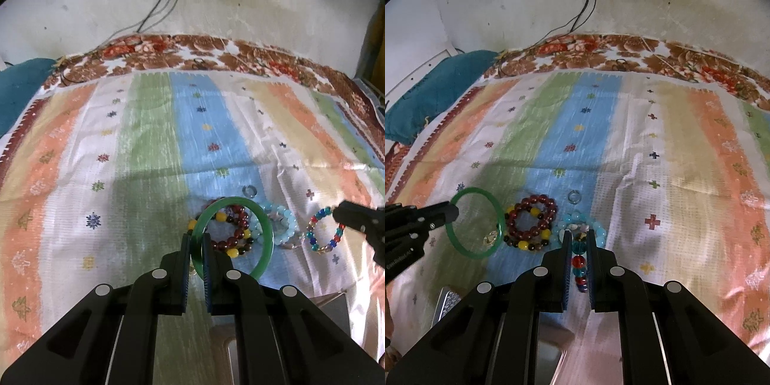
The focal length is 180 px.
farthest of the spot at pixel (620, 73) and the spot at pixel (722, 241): the spot at pixel (620, 73)
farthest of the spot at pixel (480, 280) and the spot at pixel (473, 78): the spot at pixel (473, 78)
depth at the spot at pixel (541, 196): 0.257 m
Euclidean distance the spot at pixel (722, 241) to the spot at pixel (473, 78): 0.968 m
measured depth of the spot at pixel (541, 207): 0.256 m
